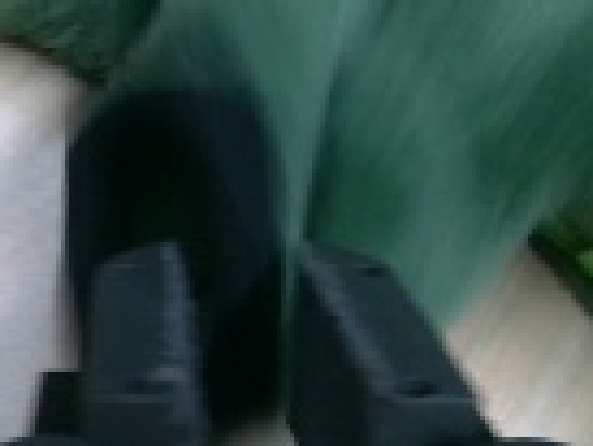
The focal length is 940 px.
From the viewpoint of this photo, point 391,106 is 13.0 centimetres away.
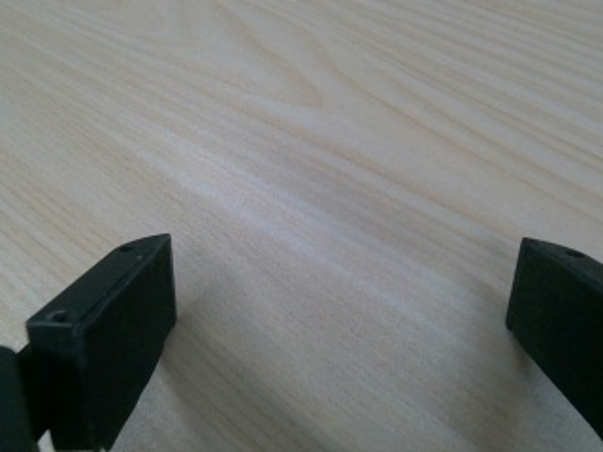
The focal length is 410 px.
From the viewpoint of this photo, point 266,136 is 13.4 centimetres away.
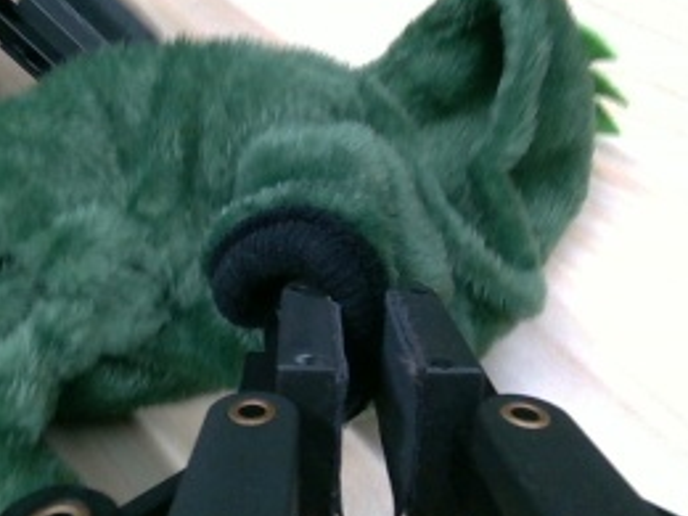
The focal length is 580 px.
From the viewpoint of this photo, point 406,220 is 11.9 centimetres away.
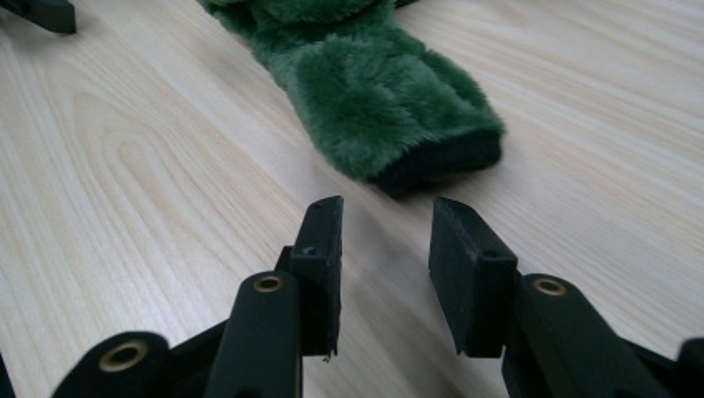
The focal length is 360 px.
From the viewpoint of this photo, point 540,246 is 11.7 centimetres away.
